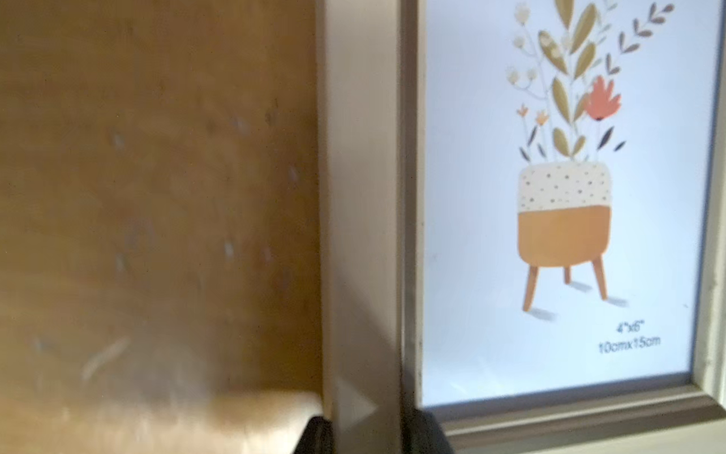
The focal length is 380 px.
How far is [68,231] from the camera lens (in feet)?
0.304

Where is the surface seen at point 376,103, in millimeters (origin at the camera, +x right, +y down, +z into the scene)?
(3, -27, 88)

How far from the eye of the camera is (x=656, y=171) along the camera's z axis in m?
0.116

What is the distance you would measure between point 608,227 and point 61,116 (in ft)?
0.492

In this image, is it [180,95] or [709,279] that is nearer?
[180,95]

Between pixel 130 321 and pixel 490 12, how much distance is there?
4.74 inches

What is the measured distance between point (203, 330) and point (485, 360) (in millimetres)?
80

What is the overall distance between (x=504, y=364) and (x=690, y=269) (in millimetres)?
68

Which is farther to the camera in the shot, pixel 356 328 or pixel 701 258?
pixel 701 258

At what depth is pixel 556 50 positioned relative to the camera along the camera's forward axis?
104mm

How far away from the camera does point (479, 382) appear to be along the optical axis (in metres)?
0.113

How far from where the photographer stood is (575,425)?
117mm

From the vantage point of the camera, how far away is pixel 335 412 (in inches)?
3.65

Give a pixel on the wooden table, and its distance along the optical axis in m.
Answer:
(43, 167), 0.089 m

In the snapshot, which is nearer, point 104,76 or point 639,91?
point 104,76

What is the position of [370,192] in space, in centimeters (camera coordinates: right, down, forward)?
(0.2, -0.8, 9.0)

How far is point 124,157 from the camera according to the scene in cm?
9.3

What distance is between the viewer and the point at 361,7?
0.085 meters
